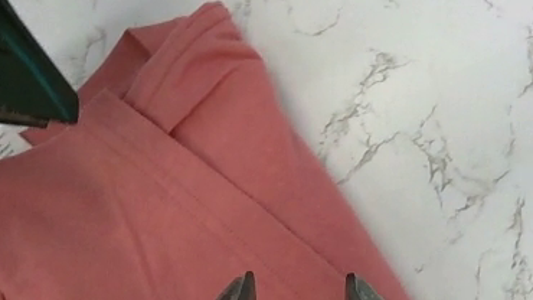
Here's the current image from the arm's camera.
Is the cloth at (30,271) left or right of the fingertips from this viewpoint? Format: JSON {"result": "left"}
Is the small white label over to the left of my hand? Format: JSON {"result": true}
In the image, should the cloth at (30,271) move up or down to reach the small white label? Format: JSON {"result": "up"}
